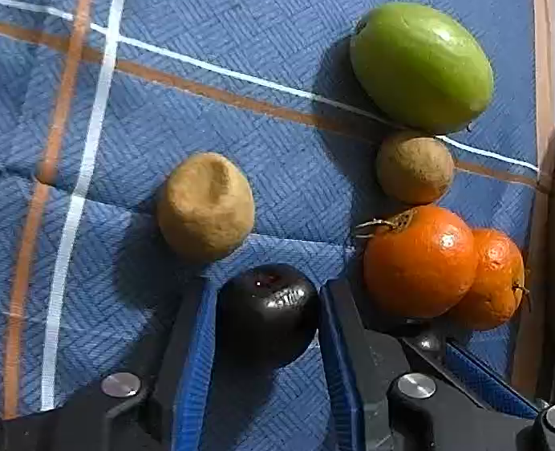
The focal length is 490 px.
(1) how far between the plum located at (x=266, y=310) and the surface at (x=531, y=182)
[cm]
Solution: 15.2 centimetres
(2) How far does the camera sit from the plum located at (x=266, y=310) in cm?
Solution: 12.1 centimetres
(3) Let me know how far beyond the surface at (x=314, y=88) the surface at (x=531, y=182) sits along the viewing direction. [cm]
Solution: 5.7 centimetres
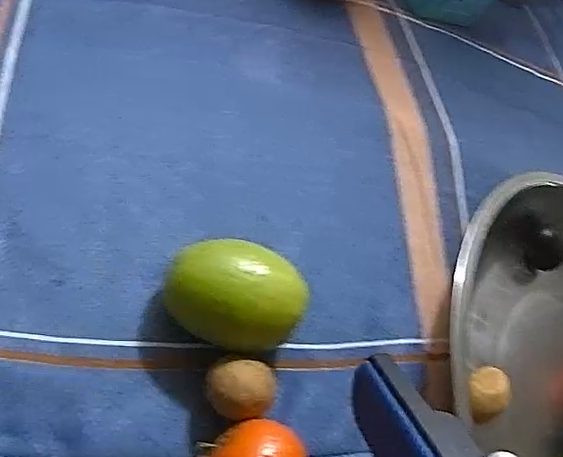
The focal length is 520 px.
(4) how far between the kiwi located at (x=240, y=387) and the green apple located at (x=236, y=305)
[cm]
Solution: 2.8 centimetres
(5) How far does the camera sit from the green apple located at (x=236, y=305) in cm?
Solution: 16.9 centimetres
(6) Let me know how far beyond the surface at (x=0, y=449) the surface at (x=381, y=207) sits along the viewing direction. [cm]
Solution: 10.4 centimetres
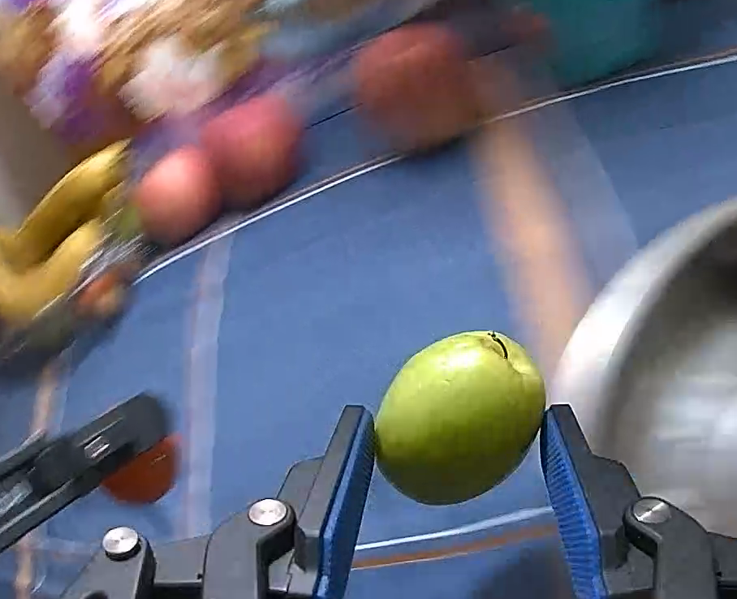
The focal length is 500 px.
(7) how far between the steel bowl located at (x=626, y=318) and the surface at (x=621, y=385)
[cm]
Solution: 2.3 centimetres
(8) How far does the camera sit from the surface at (x=519, y=315) in cm?
Solution: 20.3 centimetres
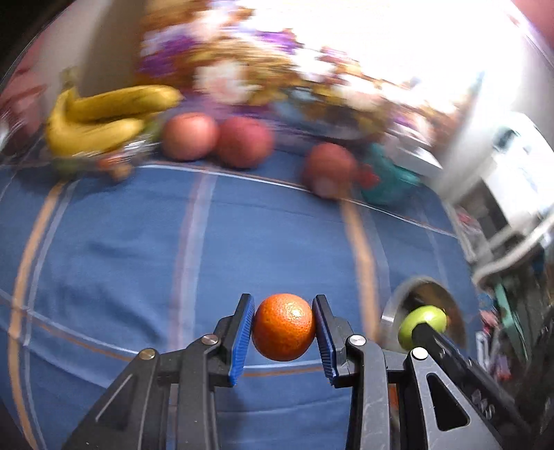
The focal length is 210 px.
(9) how far between the blue cloth located at (x=139, y=260) and the bowl located at (x=391, y=308)
[cm]
Solution: 27.1 centimetres
(10) How far does the camera sit from the blue cloth located at (x=139, y=260) in cm?
Solution: 17.5 centimetres
